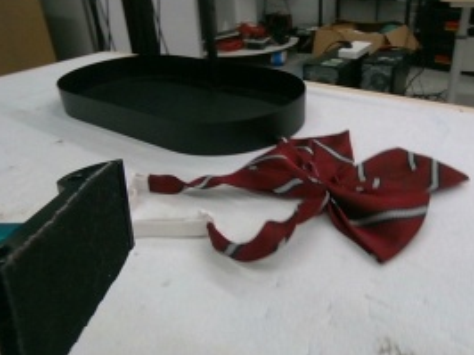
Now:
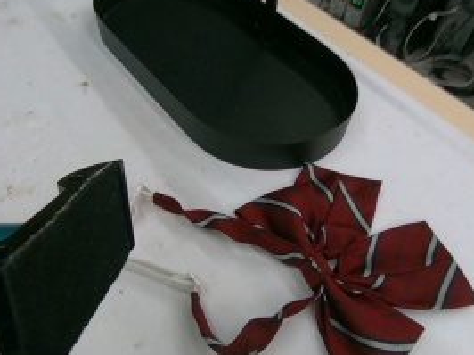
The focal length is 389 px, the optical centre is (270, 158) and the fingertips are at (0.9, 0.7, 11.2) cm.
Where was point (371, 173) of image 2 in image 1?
[338, 131]
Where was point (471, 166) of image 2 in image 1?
[418, 114]
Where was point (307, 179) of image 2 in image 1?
[284, 144]
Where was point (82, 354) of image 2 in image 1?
[109, 305]
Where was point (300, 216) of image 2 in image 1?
[288, 159]
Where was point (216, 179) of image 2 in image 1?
[203, 166]
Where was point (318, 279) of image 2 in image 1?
[321, 189]
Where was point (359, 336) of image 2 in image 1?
[376, 215]
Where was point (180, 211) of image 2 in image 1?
[179, 184]
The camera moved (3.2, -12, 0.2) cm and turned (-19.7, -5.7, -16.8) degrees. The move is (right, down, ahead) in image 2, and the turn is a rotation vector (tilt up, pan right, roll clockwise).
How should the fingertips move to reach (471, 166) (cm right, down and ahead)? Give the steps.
Same point in image 1: (418, 114)
Lens distortion: small
Corrected for the turn = (418, 114) rotated by (19.7, 5.7, 16.8) degrees = (508, 23)
Disparity in y = 23 − 166 = -143 px
Pixels from centre = 23 − 158 = -135 px
Depth = (focal length × move down − pixels from centre × move ahead) ÷ disparity = (389 × (-12) − (-135) × 0.2) ÷ (-143) = (-4668 − (-27)) ÷ (-143) = -4641 ÷ (-143) = 32.5 cm
Right of the camera ≈ 17.0 cm
Down from the camera ≈ 0.7 cm
Offset = (right, down, depth) − fingertips = (17.0, 0.7, 32.5) − (0.9, 0.7, 11.2) = (16.1, 0.0, 21.3) cm
Between the fingers? no
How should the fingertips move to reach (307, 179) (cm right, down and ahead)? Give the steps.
Same point in image 1: (284, 144)
Lens distortion: small
Corrected for the turn = (284, 144) rotated by (19.7, 5.7, 16.8) degrees = (350, 15)
Disparity in y = 15 − 179 = -164 px
Pixels from centre = 15 − 158 = -143 px
Depth = (focal length × move down − pixels from centre × move ahead) ÷ disparity = (389 × (-12) − (-143) × 0.2) ÷ (-164) = (-4668 − (-28.6)) ÷ (-164) = -4639.4 ÷ (-164) = 28.3 cm
Right of the camera = (x − centre x) × depth ÷ focal length = (307 − 270) × 28.3 ÷ 389 = 2.7 cm
Down from the camera = (y − centre y) × depth ÷ focal length = (179 − 158) × 28.3 ÷ 389 = 1.5 cm
Offset = (right, down, depth) − fingertips = (2.7, 1.5, 28.3) − (0.9, 0.7, 11.2) = (1.8, 0.8, 17.1) cm
Between the fingers? no
